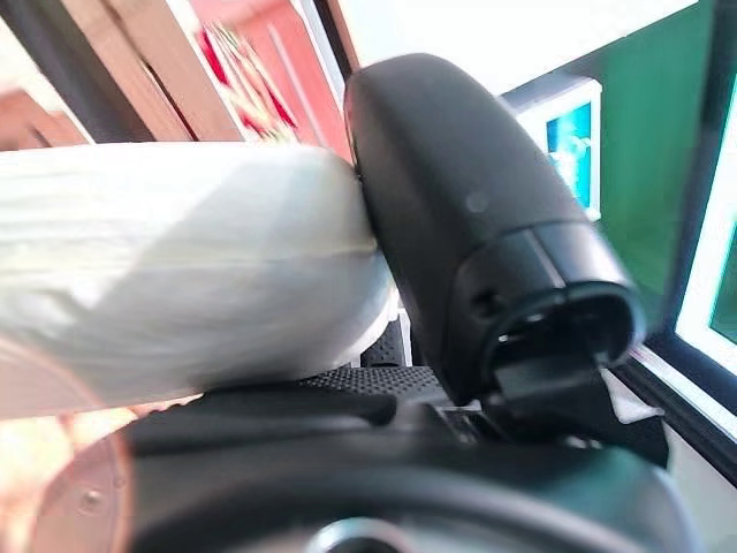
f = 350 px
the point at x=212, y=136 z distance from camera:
43.2 cm
